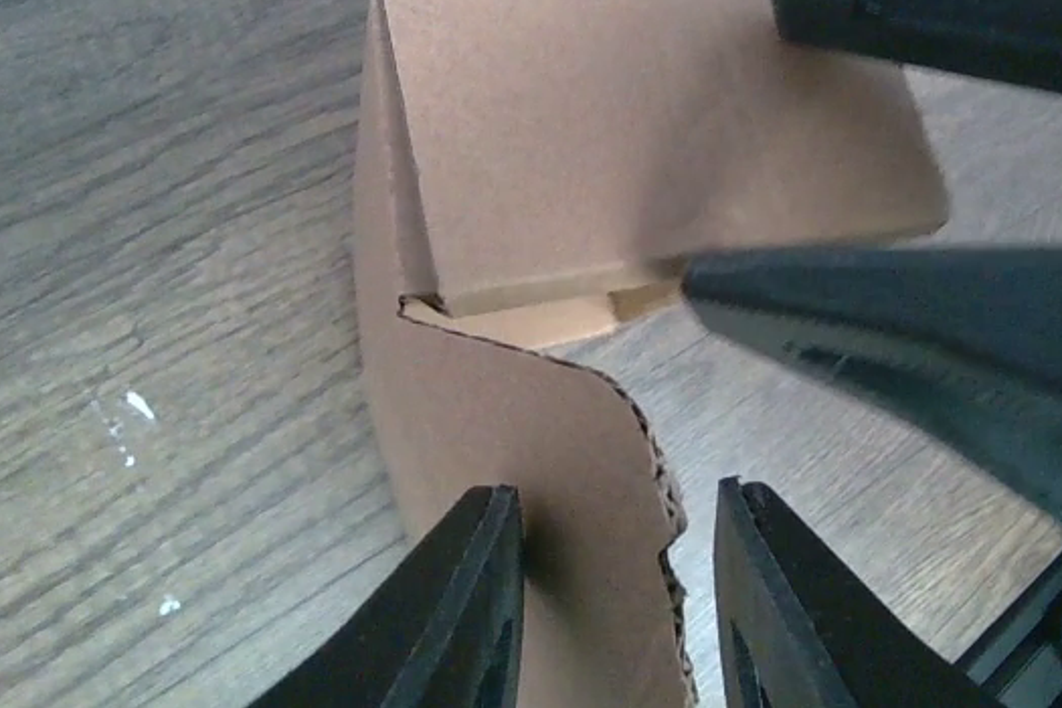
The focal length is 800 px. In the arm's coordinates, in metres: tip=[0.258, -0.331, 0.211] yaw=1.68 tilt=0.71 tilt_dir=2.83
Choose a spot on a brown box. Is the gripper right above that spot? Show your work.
Brown box: at (573, 132)
Spot straight below the gripper: (620, 530)
Gap right in the picture ≈ -0.002 m
Gap up in the picture ≈ 0.055 m
Picture right, in the arm's axes = (cos(yaw), sin(yaw)) = (cos(1.68), sin(1.68)) = (-0.109, 0.994)
Picture up, in the arm's axes = (-sin(yaw), cos(yaw)) = (-0.994, -0.109)
Move = gap right · picture right + gap up · picture up = -0.002 · (-0.109, 0.994) + 0.055 · (-0.994, -0.109) = (-0.054, -0.008) m
New position = tip + move = (0.258, -0.331) + (-0.054, -0.008) = (0.204, -0.339) m
Distance to move = √((-0.054)² + (-0.008)²) = 0.055 m
Lined up (within 0.02 m)? 0.055 ≥ 0.02, so no
